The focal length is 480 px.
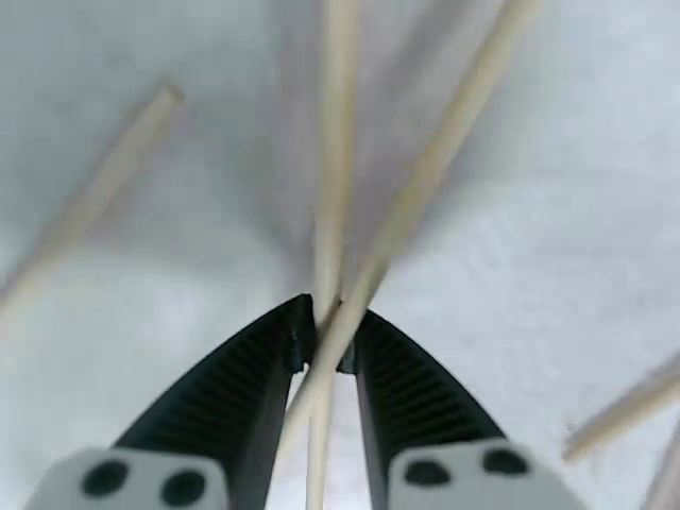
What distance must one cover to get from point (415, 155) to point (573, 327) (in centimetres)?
6.7

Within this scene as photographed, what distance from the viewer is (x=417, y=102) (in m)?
0.10

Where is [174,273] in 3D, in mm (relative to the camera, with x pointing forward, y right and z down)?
(134, -44, 7)

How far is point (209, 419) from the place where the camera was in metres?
0.09

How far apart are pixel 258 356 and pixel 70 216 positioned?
0.06m

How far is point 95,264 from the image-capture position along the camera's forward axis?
13.4 centimetres

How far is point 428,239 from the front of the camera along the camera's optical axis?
123 mm

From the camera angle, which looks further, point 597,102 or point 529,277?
point 529,277

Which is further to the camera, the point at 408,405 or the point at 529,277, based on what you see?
the point at 529,277

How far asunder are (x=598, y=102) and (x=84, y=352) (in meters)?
0.16

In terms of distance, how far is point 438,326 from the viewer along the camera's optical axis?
0.14 metres

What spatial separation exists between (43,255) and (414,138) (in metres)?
0.10

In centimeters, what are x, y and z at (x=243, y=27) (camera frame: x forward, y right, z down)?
(9.7, -1.8, -4.5)

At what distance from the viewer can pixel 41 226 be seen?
128 mm

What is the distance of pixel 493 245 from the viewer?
0.12 meters

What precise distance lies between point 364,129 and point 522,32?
0.118ft

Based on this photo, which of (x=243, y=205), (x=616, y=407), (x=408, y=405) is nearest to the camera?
(x=408, y=405)

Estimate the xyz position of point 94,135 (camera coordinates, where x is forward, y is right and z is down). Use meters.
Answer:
(0.111, -0.055, -0.026)

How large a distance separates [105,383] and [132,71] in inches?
4.14

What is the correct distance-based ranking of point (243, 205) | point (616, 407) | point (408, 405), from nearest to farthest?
point (408, 405)
point (243, 205)
point (616, 407)

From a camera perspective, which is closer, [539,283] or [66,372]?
[539,283]

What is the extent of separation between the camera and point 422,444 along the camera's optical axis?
8.6 centimetres

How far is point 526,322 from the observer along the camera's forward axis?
5.26 inches
